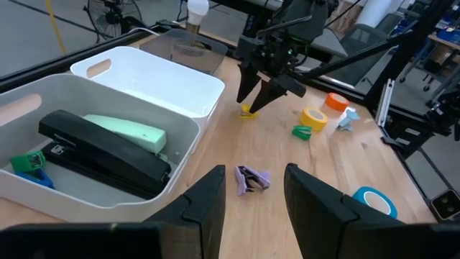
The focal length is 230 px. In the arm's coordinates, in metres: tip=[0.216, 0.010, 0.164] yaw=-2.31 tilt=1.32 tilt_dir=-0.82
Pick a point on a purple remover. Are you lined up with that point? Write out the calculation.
Purple remover: pixel (251, 178)
Where the gripper would land if lowered vertically: below the image
Error right in the image: about 0.063 m
Error up in the image: about 0.156 m
Image right, in the arm's axes = (cos(yaw), sin(yaw)) = (cos(-2.31), sin(-2.31)) = (-0.674, -0.739)
Image up, in the arm's axes = (-sin(yaw), cos(yaw)) = (0.739, -0.674)
Move = error right * image right + error up * image up = 0.063 * (-0.674, -0.739) + 0.156 * (0.739, -0.674) = (0.073, -0.152) m
Goal = tip + move = (0.216, 0.010) + (0.073, -0.152) = (0.289, -0.142) m
Length of the move = sqrt(0.073^2 + (-0.152)^2) = 0.169 m
Lined up (within 0.02 m)? 0.169 >= 0.02, so no
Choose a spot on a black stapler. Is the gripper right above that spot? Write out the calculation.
Black stapler: pixel (100, 155)
Where the gripper would land if lowered vertically: below the image
Error right in the image: about -0.121 m
Error up in the image: about 0.109 m
Image right, in the arm's axes = (cos(yaw), sin(yaw)) = (cos(-2.31), sin(-2.31)) = (-0.674, -0.739)
Image up, in the arm's axes = (-sin(yaw), cos(yaw)) = (0.739, -0.674)
Move = error right * image right + error up * image up = -0.121 * (-0.674, -0.739) + 0.109 * (0.739, -0.674) = (0.162, 0.016) m
Goal = tip + move = (0.216, 0.010) + (0.162, 0.016) = (0.378, 0.026) m
Length of the move = sqrt(0.162^2 + 0.016^2) = 0.163 m
Lined up (within 0.02 m)? 0.163 >= 0.02, so no
